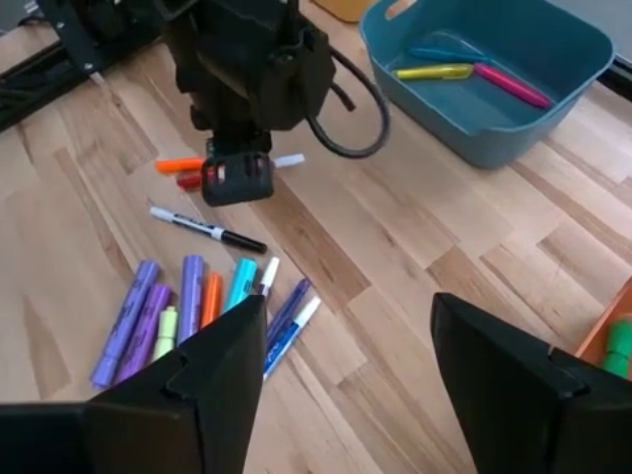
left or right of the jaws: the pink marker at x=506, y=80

Right.

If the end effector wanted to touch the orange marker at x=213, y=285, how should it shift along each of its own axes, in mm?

104 millimetres left, 125 millimetres down, 260 millimetres forward.

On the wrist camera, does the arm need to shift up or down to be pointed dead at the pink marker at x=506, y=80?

Up.

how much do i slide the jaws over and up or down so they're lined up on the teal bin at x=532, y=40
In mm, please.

207 millimetres right, 92 millimetres up.

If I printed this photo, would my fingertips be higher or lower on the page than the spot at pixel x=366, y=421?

Higher.

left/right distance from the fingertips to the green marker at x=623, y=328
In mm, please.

225 millimetres right.

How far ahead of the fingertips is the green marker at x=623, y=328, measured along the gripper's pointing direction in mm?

Around 181 millimetres.

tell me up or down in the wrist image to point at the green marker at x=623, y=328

Down.

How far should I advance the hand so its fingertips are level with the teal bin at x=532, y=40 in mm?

Around 369 millimetres.

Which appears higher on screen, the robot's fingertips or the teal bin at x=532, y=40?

The teal bin at x=532, y=40.

